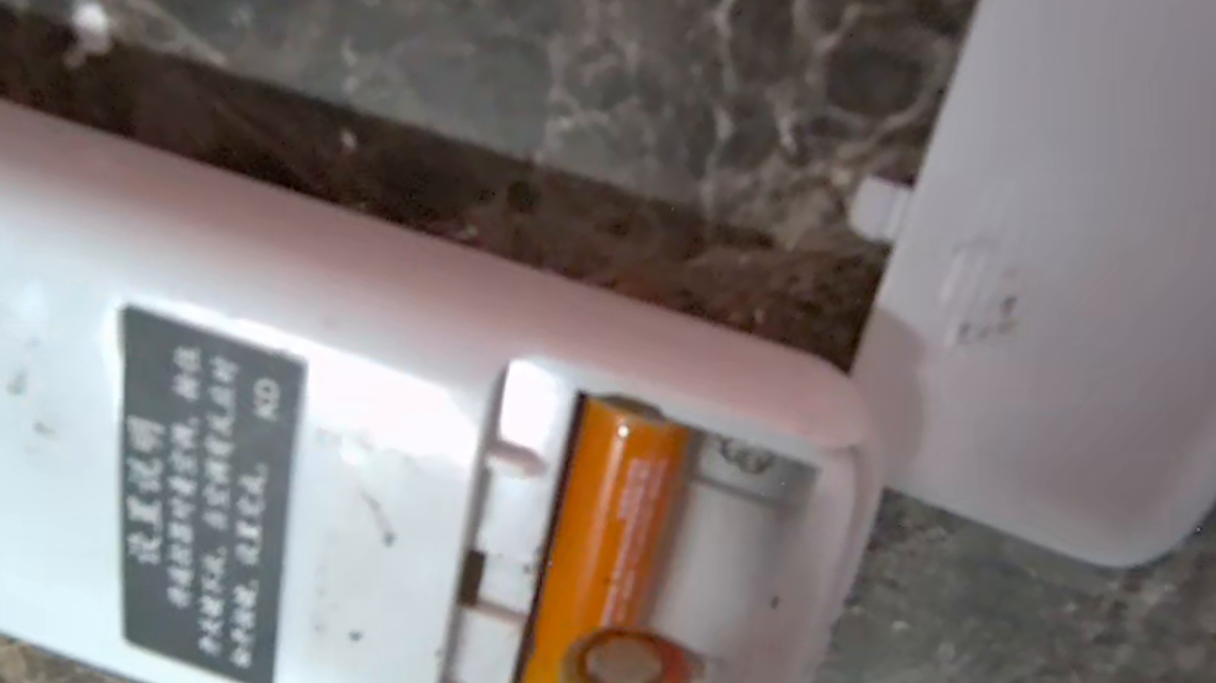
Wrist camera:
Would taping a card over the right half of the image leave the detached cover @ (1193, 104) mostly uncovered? No.
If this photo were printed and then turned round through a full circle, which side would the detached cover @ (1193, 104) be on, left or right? Right.
